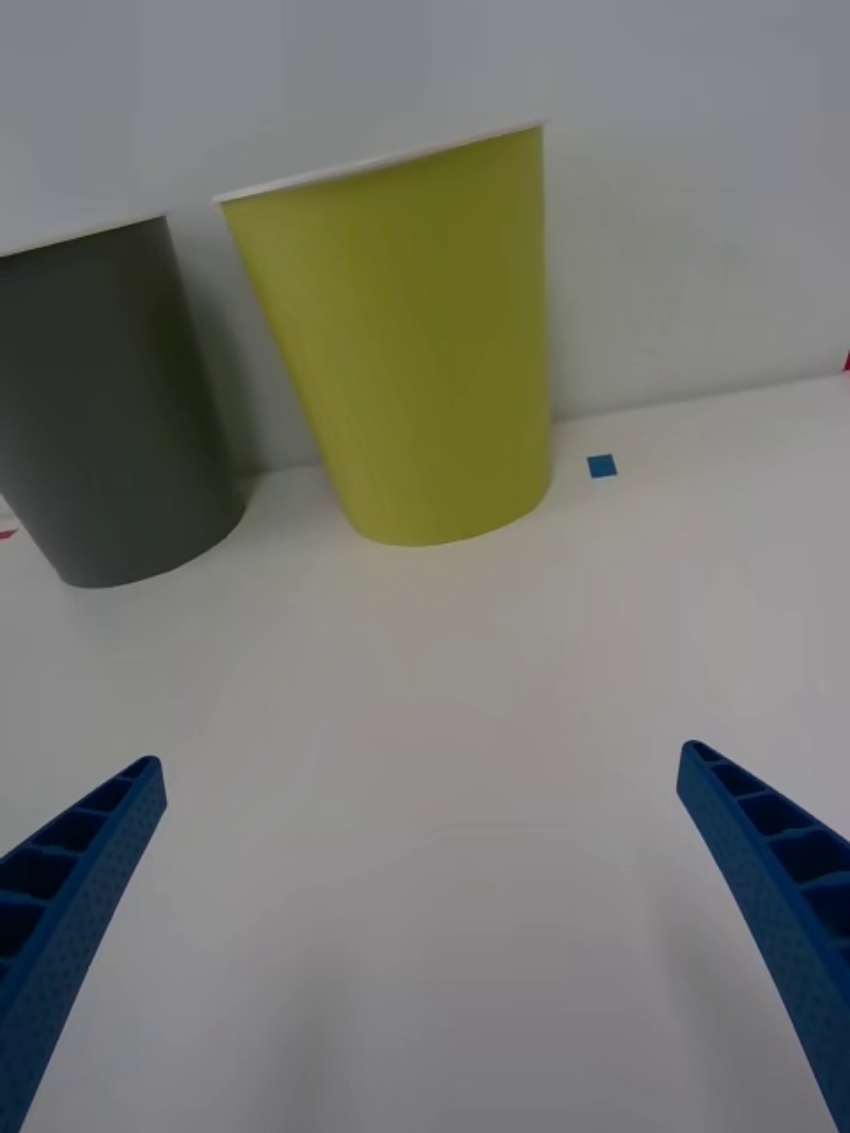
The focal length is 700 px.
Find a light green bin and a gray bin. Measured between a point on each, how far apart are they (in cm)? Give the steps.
Light green bin: at (417, 346), depth ~ 38.9 cm
Gray bin: at (114, 409), depth ~ 45.1 cm
Gap across the image ~ 19.9 cm
Depth gap = 45.1 - 38.9 = 6.2 cm
Straight-line distance = sqrt(gap across the image**2 + depth gap**2) = sqrt(19.9**2 + 6.2**2) = 20.8 cm
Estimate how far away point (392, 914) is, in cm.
25.0
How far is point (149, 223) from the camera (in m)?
0.44
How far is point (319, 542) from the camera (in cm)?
50.9
